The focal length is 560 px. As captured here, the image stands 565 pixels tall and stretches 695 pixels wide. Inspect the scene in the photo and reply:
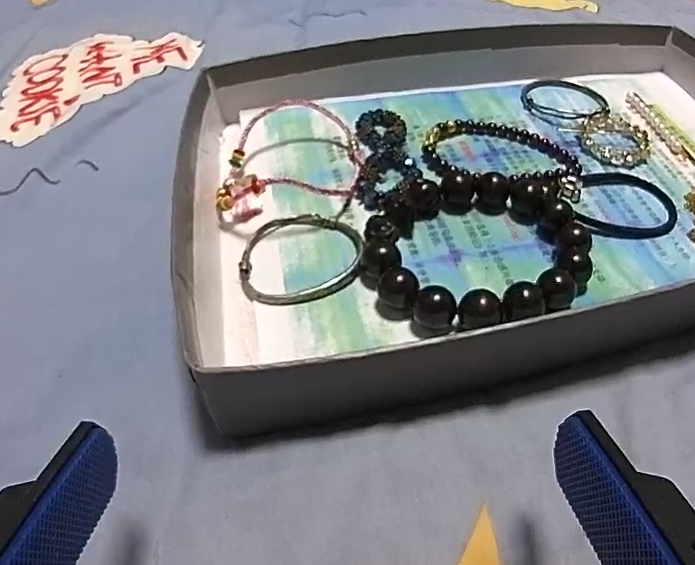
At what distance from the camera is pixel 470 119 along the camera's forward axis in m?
0.273

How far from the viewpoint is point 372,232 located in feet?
0.669

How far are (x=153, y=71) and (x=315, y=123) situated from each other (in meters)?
0.138

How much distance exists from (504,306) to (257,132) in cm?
15.7

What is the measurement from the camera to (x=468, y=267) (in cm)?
20.1

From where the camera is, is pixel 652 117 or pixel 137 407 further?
pixel 652 117

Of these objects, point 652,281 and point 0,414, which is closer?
point 0,414

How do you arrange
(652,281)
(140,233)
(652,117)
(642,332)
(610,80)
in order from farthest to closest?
1. (610,80)
2. (652,117)
3. (140,233)
4. (652,281)
5. (642,332)

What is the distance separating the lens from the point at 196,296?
0.176m

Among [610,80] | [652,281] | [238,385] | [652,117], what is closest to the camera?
[238,385]

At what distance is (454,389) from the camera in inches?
6.25

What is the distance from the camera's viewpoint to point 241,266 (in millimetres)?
206

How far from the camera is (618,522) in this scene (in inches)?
3.22

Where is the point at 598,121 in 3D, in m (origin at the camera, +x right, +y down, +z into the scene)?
(0.135, -0.085, 0.268)

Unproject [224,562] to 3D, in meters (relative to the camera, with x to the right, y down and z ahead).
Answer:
(-0.032, 0.074, 0.131)

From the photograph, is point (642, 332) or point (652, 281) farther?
point (652, 281)

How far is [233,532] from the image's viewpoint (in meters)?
0.137

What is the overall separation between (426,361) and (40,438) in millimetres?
124

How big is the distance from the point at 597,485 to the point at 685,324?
10.4cm

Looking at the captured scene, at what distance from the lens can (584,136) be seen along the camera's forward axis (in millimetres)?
258

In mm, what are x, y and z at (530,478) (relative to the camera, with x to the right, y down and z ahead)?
(52, 55, 144)

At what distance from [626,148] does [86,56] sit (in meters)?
0.365

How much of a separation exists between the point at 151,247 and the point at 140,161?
0.067m
